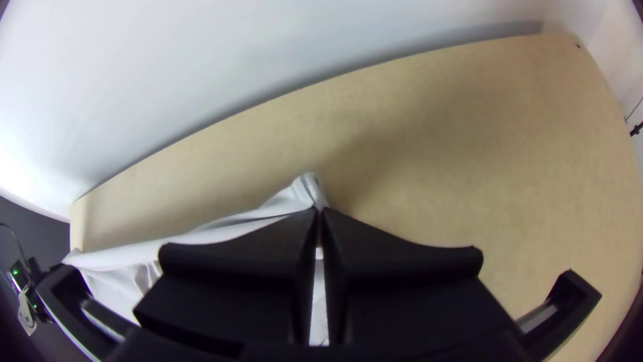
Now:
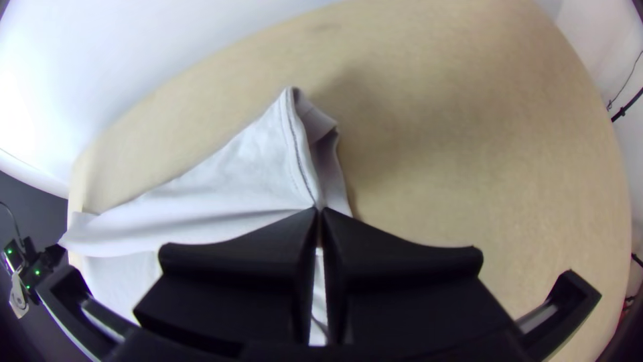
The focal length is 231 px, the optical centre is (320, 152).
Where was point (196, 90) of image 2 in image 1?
[178, 184]
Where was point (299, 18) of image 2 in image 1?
[305, 88]
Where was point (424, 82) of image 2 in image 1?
[482, 229]
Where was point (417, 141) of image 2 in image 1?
hidden
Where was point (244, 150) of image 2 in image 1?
hidden
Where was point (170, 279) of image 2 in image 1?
on the gripper
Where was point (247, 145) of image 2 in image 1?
hidden
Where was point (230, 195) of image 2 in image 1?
hidden
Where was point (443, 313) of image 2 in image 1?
on the gripper
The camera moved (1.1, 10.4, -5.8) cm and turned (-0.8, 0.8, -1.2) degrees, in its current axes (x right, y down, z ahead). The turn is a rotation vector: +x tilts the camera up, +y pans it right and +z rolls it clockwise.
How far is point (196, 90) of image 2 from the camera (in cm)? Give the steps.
Match in image 1: (178, 184)
Lens distortion: too large to triangulate
Depth by eye ≈ 25.2 cm
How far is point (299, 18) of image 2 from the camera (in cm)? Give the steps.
Match in image 1: (305, 88)
Lens distortion: too large to triangulate
Depth by eye ≈ 23.9 cm
